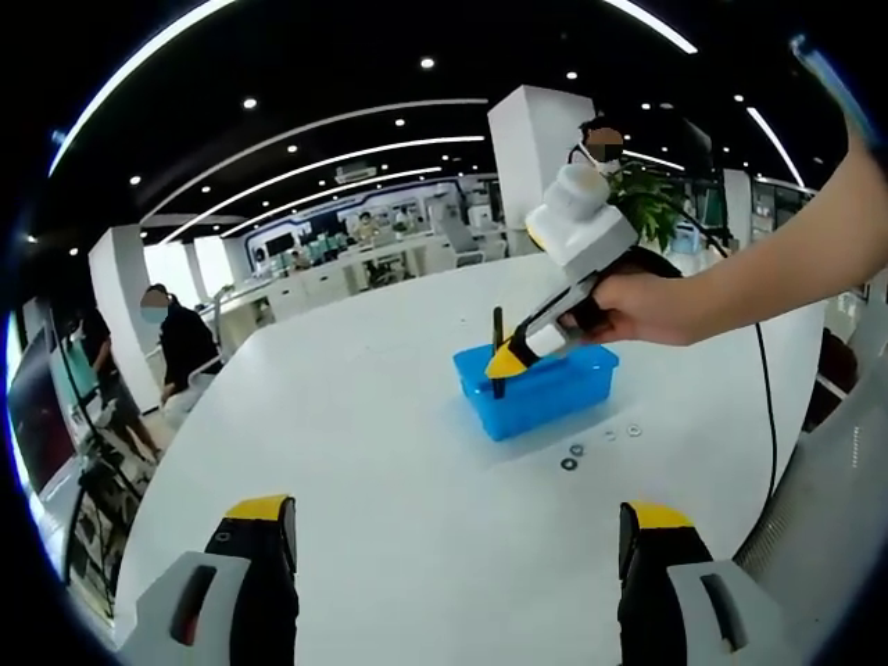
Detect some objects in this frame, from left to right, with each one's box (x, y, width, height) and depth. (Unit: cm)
- white desk: [115, 255, 708, 411], 20.9 cm
- white desk: [221, 229, 283, 121], 230.6 cm
- computer monitor: [265, 232, 31, 25], 416.9 cm
- computer monitor: [300, 212, 47, 32], 465.0 cm
- blue plastic bin: [454, 344, 165, 97], 28.4 cm
- green potted plant: [605, 161, 80, 90], 52.6 cm

